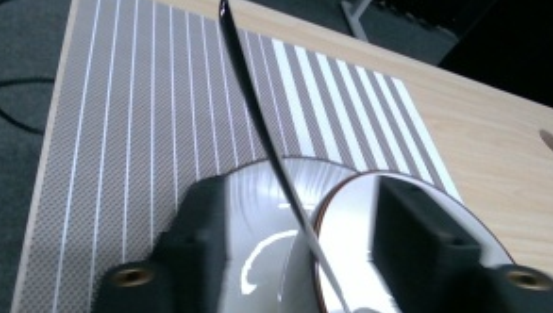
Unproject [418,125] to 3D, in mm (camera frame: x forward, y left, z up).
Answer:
(385, -131, 28)

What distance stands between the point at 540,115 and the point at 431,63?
6.076ft

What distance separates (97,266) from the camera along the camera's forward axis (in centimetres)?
17.4

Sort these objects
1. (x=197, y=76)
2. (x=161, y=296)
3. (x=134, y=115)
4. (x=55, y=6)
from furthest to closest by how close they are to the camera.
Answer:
(x=55, y=6)
(x=197, y=76)
(x=134, y=115)
(x=161, y=296)

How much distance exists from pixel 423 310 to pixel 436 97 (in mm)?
402

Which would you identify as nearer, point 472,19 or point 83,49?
point 83,49

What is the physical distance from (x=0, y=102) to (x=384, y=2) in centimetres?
211.7

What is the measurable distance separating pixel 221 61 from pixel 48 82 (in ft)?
2.964

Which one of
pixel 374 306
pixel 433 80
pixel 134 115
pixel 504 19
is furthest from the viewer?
pixel 504 19

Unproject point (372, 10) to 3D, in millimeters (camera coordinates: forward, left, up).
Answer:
(2372, -541, 822)

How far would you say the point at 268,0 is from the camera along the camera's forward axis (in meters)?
1.886

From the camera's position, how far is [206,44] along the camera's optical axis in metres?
0.315

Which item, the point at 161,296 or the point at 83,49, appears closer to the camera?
the point at 161,296

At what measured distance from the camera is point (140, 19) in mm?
298

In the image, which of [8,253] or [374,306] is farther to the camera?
[8,253]

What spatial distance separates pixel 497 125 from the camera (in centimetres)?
47.1

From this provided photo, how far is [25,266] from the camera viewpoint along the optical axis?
0.161m

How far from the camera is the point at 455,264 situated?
0.241ft

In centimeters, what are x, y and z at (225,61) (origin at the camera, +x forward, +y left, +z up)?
(31.2, 3.8, 7.1)

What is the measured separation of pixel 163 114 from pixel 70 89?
52 mm

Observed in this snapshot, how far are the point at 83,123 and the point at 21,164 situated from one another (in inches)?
30.67

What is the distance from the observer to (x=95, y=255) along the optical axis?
0.580ft

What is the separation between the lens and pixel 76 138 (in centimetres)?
21.0
